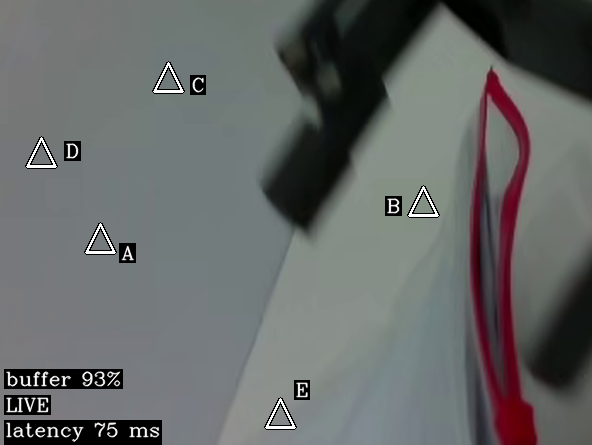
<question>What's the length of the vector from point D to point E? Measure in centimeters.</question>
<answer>Roughly 20.0cm.</answer>
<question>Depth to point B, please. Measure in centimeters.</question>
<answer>Roughly 56.7cm.</answer>
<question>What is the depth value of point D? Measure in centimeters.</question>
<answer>Roughly 58.7cm.</answer>
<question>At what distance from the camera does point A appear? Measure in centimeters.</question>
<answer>Roughly 60.2cm.</answer>
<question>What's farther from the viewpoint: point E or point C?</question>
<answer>Point C.</answer>
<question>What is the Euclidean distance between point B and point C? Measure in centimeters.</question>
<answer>Roughly 19.6cm.</answer>
